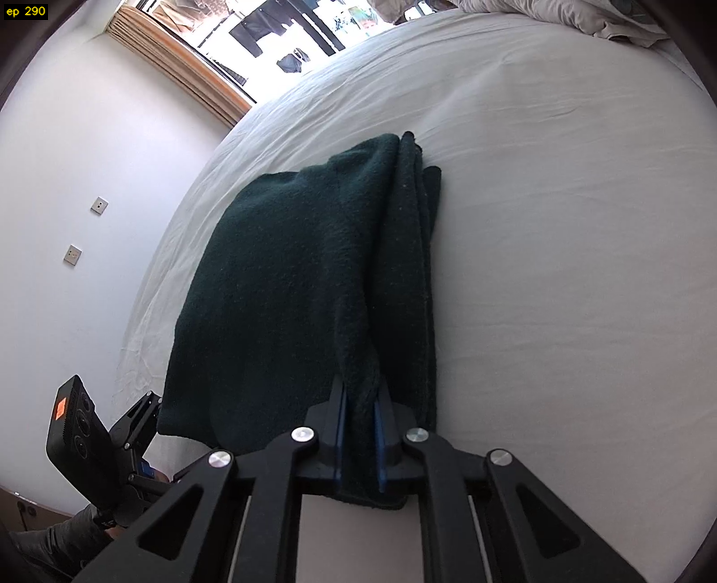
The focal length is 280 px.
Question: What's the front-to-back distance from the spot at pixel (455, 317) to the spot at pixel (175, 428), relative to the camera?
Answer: about 0.026 m

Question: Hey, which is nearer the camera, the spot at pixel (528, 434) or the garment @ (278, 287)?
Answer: the spot at pixel (528, 434)

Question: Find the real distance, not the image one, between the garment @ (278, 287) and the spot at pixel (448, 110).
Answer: about 0.266 m

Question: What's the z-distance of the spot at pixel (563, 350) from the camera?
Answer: about 0.107 m

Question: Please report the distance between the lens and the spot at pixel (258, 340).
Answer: about 0.161 m

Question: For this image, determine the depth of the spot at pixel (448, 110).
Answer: about 0.234 m

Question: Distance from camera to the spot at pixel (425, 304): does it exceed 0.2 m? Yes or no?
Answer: no

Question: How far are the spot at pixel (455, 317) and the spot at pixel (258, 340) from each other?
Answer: about 0.118 m

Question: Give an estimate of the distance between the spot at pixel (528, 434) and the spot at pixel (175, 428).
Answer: about 0.242 m

